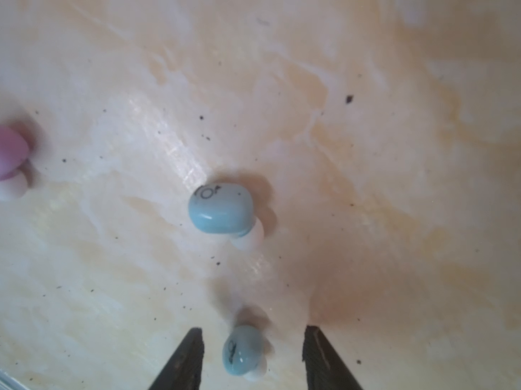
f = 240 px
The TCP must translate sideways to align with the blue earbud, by 5 millimeters left.
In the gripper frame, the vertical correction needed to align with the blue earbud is 8 millimeters down.
